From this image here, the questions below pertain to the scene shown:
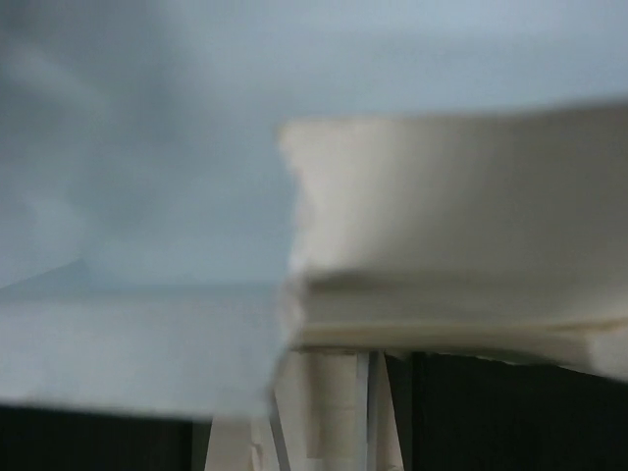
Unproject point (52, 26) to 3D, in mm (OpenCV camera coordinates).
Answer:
(-95, -76, 151)

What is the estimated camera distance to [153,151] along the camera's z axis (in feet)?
0.517

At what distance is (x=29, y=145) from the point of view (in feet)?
0.522

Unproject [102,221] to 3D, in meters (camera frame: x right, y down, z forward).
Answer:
(-0.083, -0.006, 0.164)

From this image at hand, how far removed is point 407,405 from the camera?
105 mm

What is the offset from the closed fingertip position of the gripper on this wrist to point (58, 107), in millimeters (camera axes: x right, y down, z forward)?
(-93, -66, 8)

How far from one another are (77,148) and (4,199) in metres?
0.034

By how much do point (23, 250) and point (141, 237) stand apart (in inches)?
1.85

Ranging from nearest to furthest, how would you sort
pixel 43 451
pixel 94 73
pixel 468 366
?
pixel 43 451 → pixel 468 366 → pixel 94 73

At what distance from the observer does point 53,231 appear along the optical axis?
164mm

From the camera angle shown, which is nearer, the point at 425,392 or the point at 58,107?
the point at 425,392

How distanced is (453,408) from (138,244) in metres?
0.131

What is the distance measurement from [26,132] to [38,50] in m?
0.030

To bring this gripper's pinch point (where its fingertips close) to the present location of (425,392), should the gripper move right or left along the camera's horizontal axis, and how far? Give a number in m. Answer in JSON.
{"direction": "right", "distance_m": 0.027}

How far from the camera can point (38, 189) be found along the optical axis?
16.2cm

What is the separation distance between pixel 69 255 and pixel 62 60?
0.073 metres

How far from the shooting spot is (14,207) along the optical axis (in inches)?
6.33

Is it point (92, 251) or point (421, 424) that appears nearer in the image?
point (421, 424)

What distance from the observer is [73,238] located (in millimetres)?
165

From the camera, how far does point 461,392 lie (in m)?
0.068

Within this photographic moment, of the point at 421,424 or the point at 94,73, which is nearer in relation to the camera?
the point at 421,424

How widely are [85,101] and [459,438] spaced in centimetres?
16.4

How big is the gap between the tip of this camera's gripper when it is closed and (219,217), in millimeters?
42

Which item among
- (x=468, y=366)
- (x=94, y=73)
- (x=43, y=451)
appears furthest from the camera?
(x=94, y=73)

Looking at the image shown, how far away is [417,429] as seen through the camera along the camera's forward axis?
95 mm

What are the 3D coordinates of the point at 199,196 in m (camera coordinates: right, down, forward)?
(-0.043, -0.015, 0.159)

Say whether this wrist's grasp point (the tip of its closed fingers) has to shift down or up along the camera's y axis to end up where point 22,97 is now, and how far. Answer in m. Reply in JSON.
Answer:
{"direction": "up", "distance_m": 0.069}
